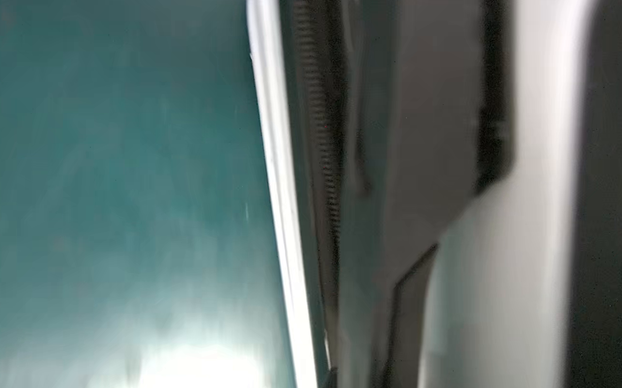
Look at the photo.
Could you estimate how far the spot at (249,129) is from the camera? Roughly 0.203 m.
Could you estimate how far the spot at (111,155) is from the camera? Roughly 0.183 m.
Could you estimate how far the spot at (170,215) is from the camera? Roughly 0.194 m.
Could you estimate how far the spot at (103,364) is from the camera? Roughly 0.190 m.
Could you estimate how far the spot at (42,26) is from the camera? Roughly 0.172 m.
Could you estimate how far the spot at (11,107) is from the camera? Roughly 0.170 m.
